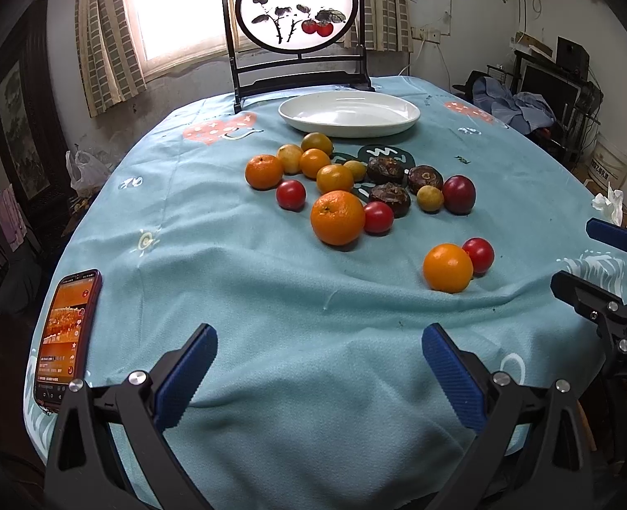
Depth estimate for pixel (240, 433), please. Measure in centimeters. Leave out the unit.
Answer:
11.3
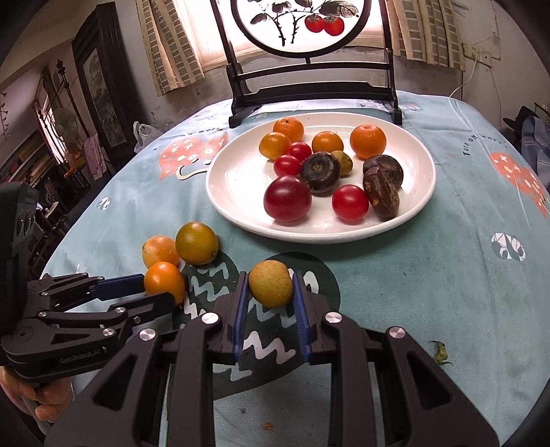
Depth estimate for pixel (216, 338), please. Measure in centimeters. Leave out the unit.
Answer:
7.0
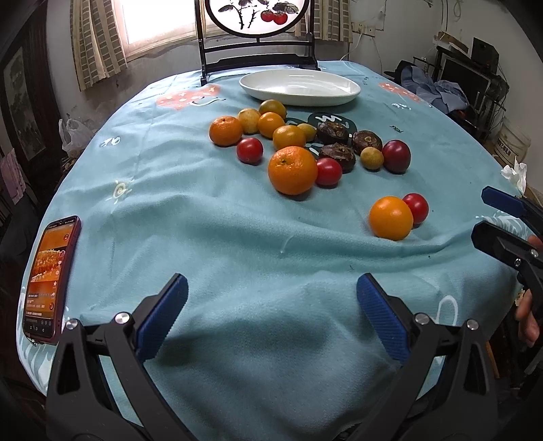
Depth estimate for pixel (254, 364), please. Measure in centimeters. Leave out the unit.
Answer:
9.6
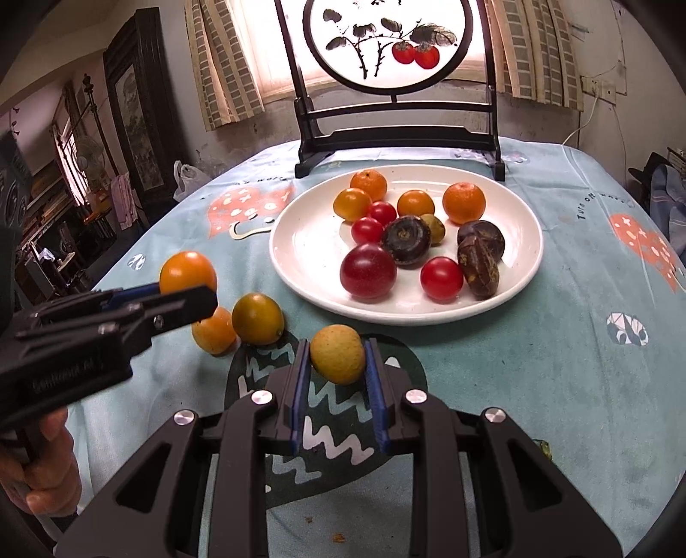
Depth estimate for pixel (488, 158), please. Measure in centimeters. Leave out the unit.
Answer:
37.9
